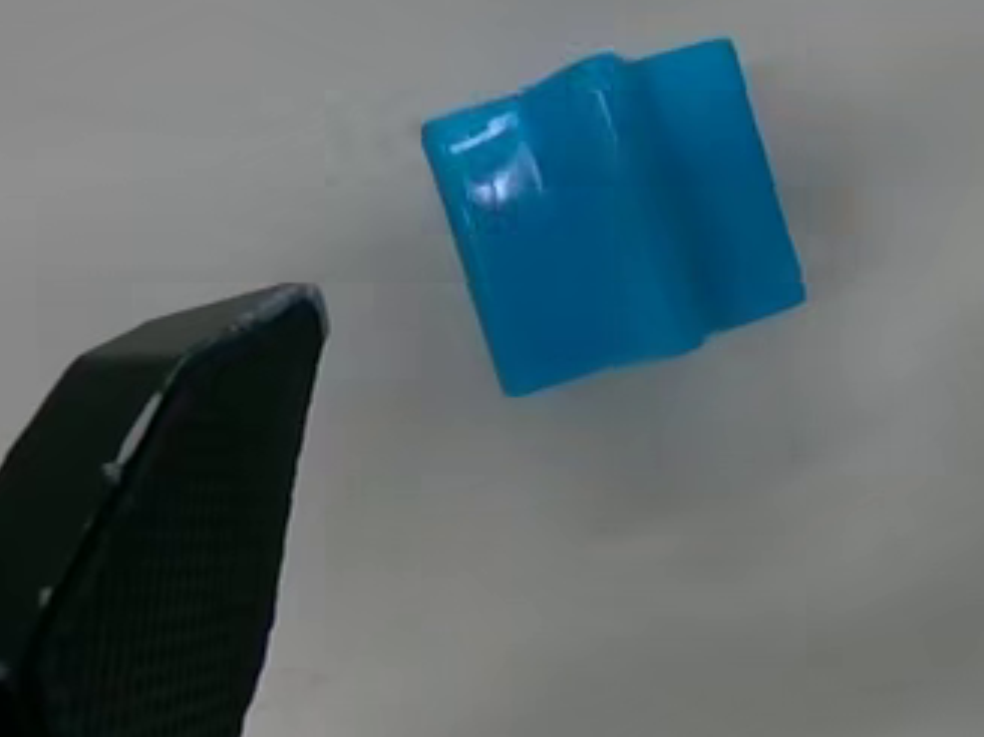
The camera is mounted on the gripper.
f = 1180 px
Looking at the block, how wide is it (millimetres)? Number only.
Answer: 32
